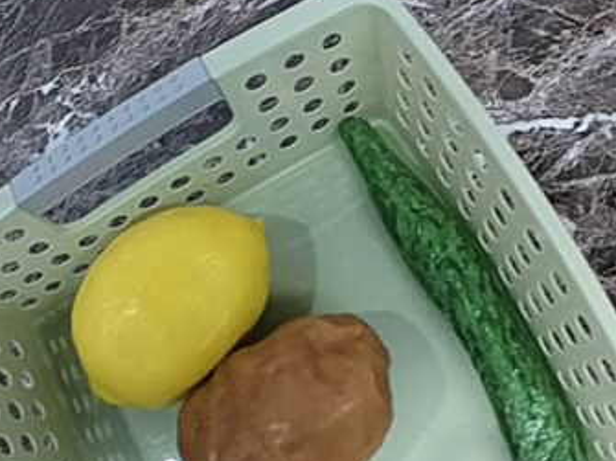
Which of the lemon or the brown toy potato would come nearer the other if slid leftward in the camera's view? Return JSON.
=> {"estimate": "the brown toy potato"}
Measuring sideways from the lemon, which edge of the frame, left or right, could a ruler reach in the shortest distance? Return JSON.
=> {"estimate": "left"}
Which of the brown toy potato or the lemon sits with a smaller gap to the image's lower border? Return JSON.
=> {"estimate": "the brown toy potato"}
